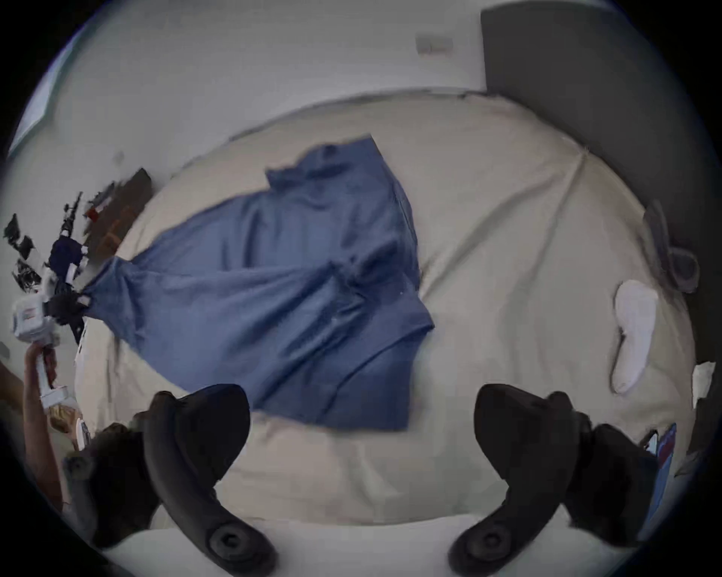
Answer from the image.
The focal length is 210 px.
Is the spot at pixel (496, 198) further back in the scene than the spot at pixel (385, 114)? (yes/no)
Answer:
No
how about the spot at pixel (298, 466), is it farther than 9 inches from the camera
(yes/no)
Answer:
No
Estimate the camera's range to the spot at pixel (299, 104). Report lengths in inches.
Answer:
31.5 inches
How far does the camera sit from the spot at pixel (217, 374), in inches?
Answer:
7.0 inches
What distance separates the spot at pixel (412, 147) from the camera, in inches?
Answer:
12.1 inches
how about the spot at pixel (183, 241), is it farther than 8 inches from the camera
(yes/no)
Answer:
Yes
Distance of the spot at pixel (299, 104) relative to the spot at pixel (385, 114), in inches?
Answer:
28.4 inches
